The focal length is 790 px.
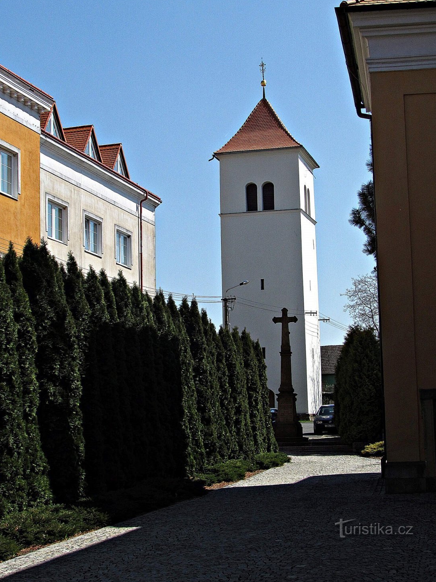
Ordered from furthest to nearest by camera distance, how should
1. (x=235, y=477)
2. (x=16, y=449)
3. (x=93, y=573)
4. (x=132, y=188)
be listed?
(x=132, y=188), (x=235, y=477), (x=16, y=449), (x=93, y=573)

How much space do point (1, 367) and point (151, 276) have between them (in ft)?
80.7

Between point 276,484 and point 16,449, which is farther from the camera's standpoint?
point 276,484

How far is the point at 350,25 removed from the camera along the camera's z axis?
12662 mm

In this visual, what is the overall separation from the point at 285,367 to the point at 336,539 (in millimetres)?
19531

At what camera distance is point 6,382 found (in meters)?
10.00

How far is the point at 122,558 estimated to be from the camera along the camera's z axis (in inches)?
304

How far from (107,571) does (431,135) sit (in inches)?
336

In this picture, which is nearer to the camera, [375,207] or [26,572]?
[26,572]

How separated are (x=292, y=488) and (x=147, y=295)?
4507mm

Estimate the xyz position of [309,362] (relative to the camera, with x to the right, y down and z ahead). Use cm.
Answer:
(695, 543, 6017)

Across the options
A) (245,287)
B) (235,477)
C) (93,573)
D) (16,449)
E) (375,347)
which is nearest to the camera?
(93,573)

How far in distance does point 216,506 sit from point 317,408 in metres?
50.5

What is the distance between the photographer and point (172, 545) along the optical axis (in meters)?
8.41

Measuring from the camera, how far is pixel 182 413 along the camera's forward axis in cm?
1513

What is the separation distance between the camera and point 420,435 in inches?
464

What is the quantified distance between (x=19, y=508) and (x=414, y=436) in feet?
18.9

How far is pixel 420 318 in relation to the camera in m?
12.1

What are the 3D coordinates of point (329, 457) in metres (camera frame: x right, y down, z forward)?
(3.01, 4.47, 21.21)

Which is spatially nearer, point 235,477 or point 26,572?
point 26,572

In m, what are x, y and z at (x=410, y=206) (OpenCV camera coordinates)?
(3.03, -1.33, 12.37)

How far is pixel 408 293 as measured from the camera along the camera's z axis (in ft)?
39.8

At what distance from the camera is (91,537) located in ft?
29.7
